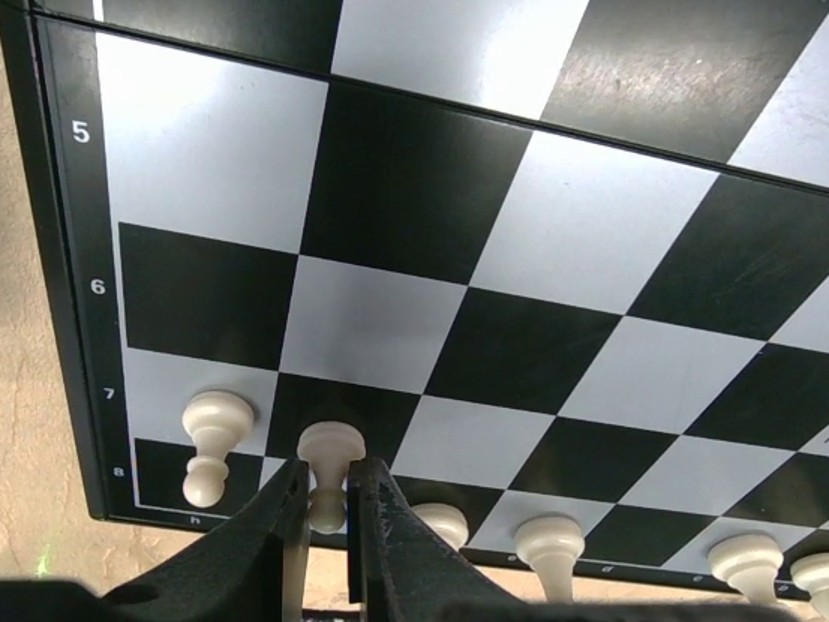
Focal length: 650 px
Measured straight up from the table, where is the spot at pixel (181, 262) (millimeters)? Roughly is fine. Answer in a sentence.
Relative to the table, the height of the spot at pixel (181, 262) is 16 millimeters.

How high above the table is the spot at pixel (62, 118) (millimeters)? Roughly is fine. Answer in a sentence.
The spot at pixel (62, 118) is 16 millimeters above the table.

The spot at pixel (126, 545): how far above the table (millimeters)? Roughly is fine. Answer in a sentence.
The spot at pixel (126, 545) is 0 millimeters above the table.

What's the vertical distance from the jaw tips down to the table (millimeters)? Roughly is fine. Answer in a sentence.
The tool tip's height over the table is 25 millimeters.

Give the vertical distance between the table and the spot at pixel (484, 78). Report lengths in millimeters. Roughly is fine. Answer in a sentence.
The spot at pixel (484, 78) is 16 millimeters above the table.

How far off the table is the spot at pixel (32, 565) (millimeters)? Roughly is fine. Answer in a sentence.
Measured up from the table, the spot at pixel (32, 565) is at 0 millimeters.

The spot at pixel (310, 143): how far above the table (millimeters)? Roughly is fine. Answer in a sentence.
The spot at pixel (310, 143) is 16 millimeters above the table.

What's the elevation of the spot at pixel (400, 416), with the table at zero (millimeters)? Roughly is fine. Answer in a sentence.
Relative to the table, the height of the spot at pixel (400, 416) is 16 millimeters.

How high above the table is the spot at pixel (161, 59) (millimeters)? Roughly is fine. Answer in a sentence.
The spot at pixel (161, 59) is 16 millimeters above the table.

